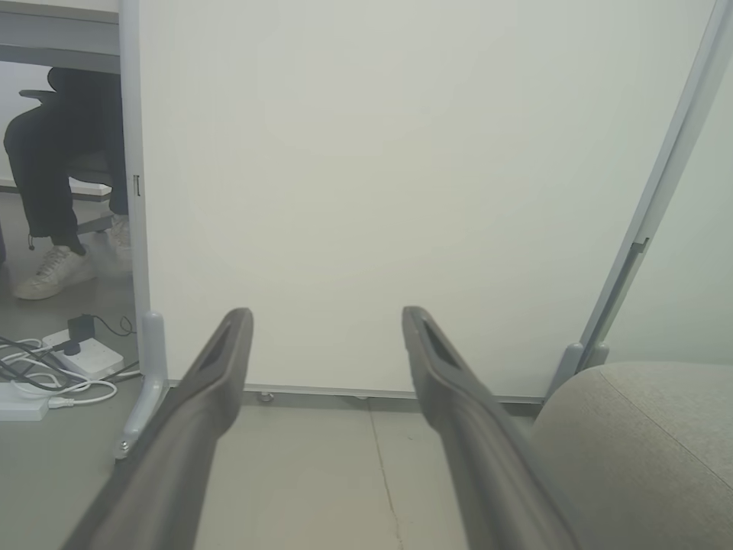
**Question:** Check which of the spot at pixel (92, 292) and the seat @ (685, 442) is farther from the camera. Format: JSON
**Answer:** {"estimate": "spot at pixel (92, 292)"}

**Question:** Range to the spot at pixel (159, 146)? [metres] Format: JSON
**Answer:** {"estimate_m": 0.580}

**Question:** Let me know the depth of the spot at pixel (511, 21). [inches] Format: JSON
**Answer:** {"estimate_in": 24.1}

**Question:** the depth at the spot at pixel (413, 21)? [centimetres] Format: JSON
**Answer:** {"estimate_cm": 58.2}

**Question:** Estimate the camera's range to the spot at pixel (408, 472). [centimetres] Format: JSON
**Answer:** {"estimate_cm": 78.4}

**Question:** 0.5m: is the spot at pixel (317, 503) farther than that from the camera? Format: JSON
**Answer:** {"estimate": true}

